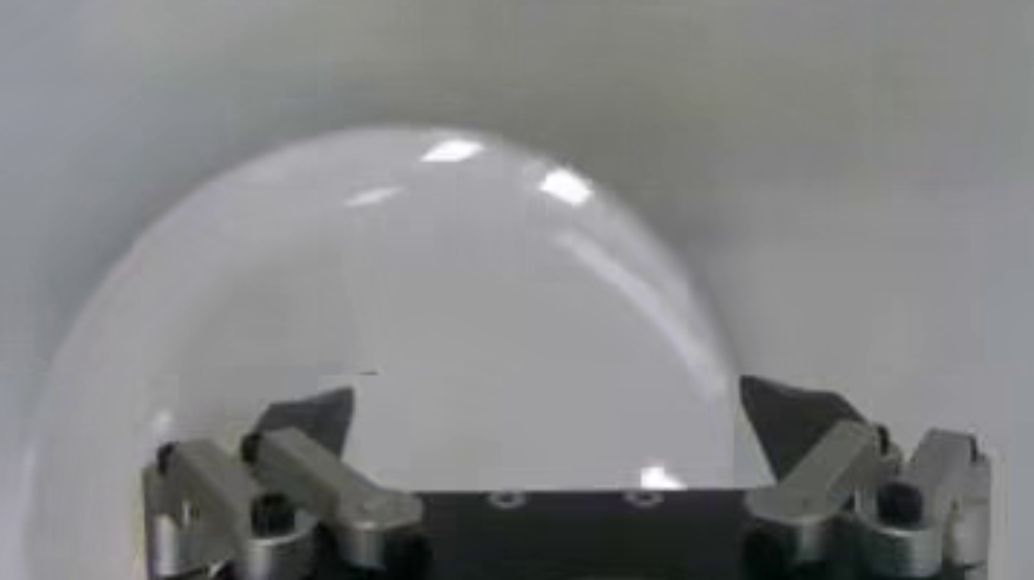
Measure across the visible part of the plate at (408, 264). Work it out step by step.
Actual size: about 29.2 cm
Opposite edges: (27, 500), (667, 257)
Apparent size = sqrt((667 - 27)^2 + (500 - 257)^2) = 685 px
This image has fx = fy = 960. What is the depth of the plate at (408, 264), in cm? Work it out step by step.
Distance = focal length * actual size / apparent size = 960 * 29.2 / 685 = 40.9 cm
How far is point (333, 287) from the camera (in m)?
0.43
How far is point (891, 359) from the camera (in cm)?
48.5
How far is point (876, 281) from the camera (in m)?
0.48
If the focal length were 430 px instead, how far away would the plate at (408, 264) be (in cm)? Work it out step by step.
Distance = focal length * actual size / apparent size = 430 * 29.2 / 685 = 18.3 cm
